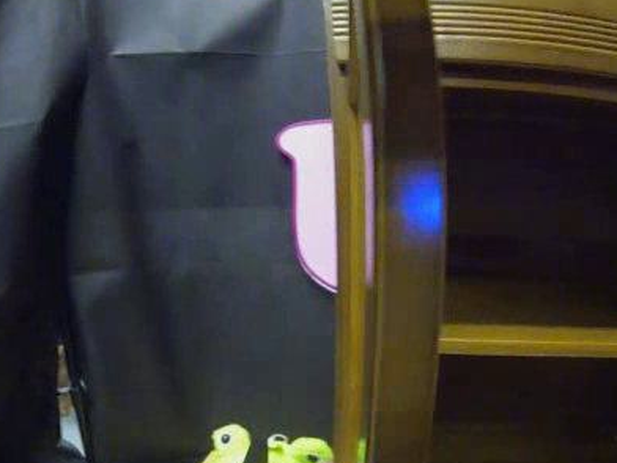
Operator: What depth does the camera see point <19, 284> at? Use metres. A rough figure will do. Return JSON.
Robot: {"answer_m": 0.53}
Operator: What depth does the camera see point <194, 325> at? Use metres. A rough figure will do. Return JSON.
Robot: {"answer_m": 0.62}
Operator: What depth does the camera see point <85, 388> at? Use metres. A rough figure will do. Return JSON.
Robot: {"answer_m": 0.56}
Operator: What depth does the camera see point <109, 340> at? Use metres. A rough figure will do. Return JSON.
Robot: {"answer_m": 0.57}
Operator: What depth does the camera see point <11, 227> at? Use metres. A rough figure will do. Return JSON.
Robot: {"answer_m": 0.52}
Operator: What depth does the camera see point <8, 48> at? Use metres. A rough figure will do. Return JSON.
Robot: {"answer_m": 0.52}
